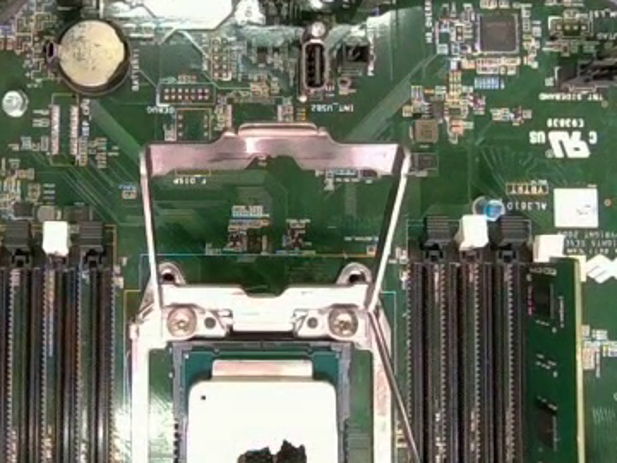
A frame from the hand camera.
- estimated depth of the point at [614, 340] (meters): 0.216
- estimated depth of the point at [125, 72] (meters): 0.197
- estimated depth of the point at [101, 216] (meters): 0.197
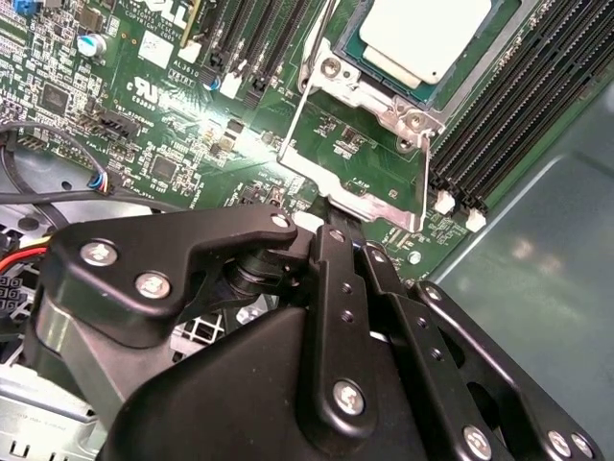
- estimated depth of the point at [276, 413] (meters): 0.063
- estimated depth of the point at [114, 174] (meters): 0.200
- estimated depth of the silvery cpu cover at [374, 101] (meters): 0.174
